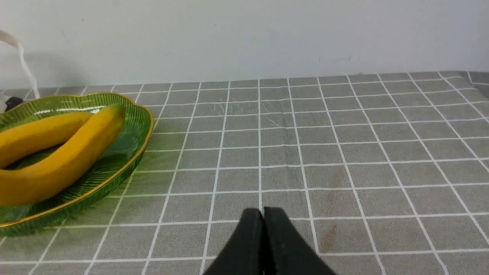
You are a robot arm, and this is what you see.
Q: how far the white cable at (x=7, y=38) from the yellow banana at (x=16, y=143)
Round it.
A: 9 in.
